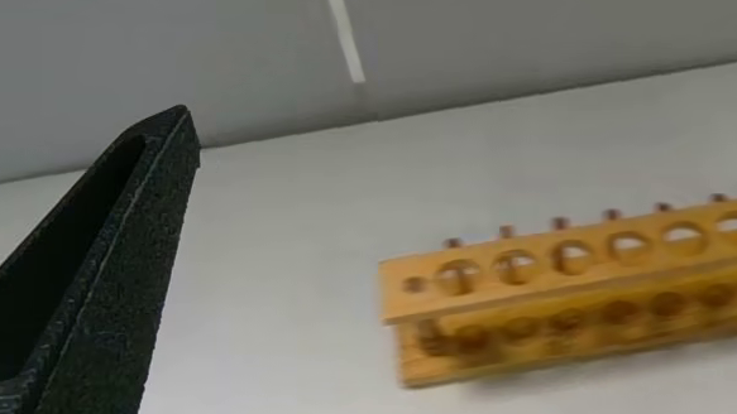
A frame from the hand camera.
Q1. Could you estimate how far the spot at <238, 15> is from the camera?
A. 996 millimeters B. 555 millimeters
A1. B. 555 millimeters

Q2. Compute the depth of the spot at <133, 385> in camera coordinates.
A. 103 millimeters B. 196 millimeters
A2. A. 103 millimeters

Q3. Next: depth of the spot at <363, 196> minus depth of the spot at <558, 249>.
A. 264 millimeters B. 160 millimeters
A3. B. 160 millimeters

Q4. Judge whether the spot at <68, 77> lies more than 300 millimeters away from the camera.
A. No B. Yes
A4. B. Yes

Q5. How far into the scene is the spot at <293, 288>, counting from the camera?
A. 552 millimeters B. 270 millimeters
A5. A. 552 millimeters

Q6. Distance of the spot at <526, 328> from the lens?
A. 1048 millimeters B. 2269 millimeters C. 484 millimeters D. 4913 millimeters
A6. C. 484 millimeters

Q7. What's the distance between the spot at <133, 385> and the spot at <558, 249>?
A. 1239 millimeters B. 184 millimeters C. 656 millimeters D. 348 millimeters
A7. D. 348 millimeters

